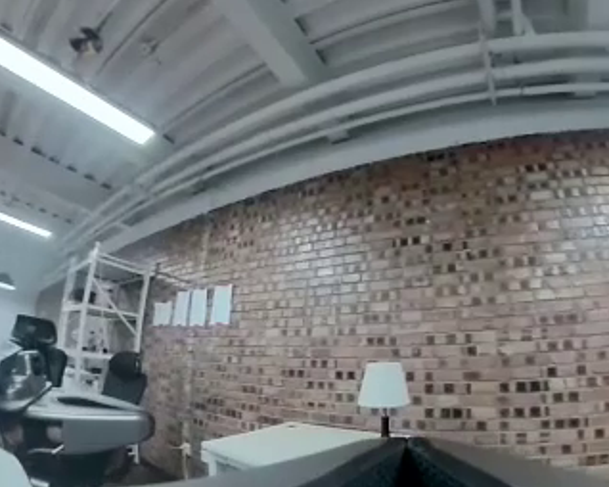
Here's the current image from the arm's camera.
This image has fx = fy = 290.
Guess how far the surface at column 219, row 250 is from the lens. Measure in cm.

232.8 cm

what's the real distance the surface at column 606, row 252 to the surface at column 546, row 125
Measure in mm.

800 mm

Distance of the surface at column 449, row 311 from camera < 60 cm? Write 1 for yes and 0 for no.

0

